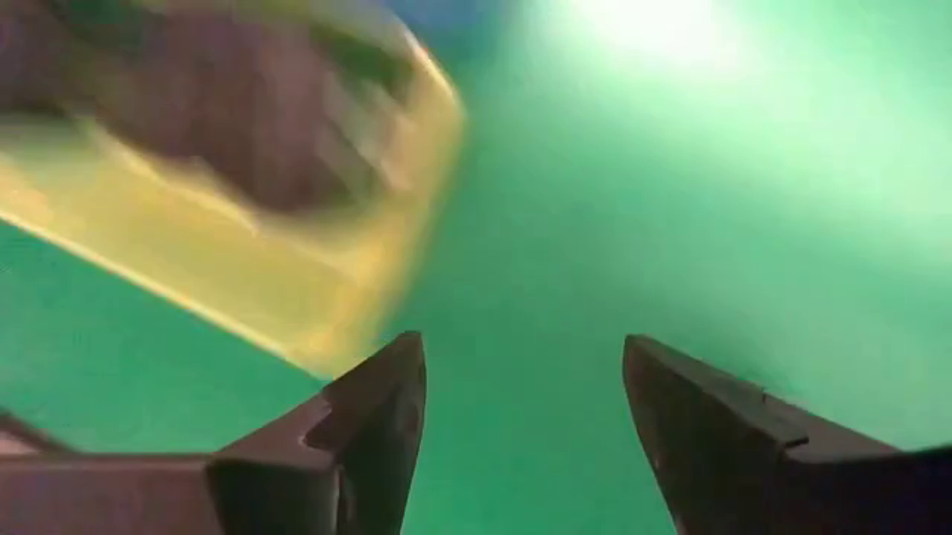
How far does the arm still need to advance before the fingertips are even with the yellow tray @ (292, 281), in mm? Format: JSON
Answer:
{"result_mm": 120}
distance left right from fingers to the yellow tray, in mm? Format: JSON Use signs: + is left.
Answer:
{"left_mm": 101}
